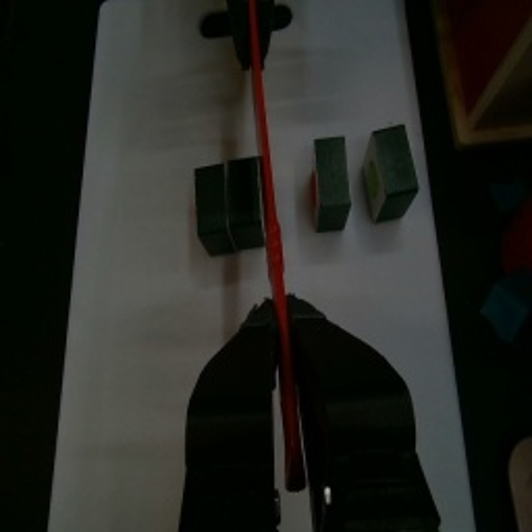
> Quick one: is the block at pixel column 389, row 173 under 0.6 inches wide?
No
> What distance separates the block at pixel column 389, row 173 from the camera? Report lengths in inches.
8
